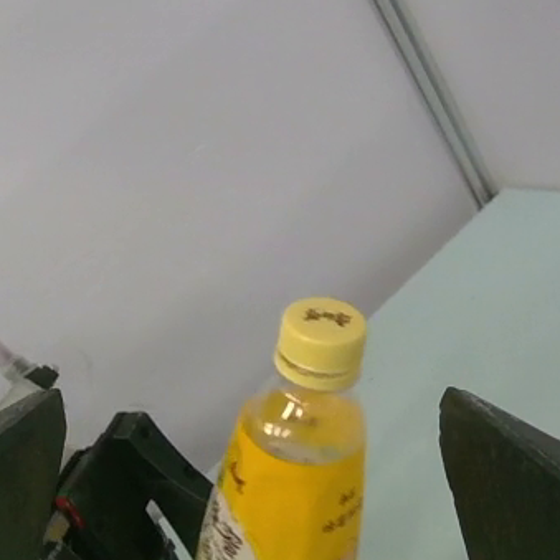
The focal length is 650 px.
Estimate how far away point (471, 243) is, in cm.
91.7
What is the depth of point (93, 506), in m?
0.31
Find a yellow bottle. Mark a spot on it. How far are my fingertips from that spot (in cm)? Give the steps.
Where the fingertips would meet: pixel (250, 405), depth ≈ 14.9 cm
Yellow bottle: pixel (283, 524), depth ≈ 24.6 cm
Ahead = object depth - fingertip depth = 24.6 - 14.9 = 9.7 cm
Right of the fingertips ≈ 1.2 cm
Down from the fingertips ≈ 5.6 cm
Total distance = √(ahead² + right² + down²) = √(9.7² + 1.2² + 5.6²) = 11.3 cm
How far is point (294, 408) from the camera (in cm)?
23.4
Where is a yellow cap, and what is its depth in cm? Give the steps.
Pixel: (319, 352)
Edge pixels: (311, 387), (331, 299)
Size in pixels = √((331 - 311)² + (387 - 299)²) = 90 px
Actual size ≈ 3.2 cm
Distance = focal length · actual size / size in pixels = 650 · 3.2 / 90 = 23.1 cm
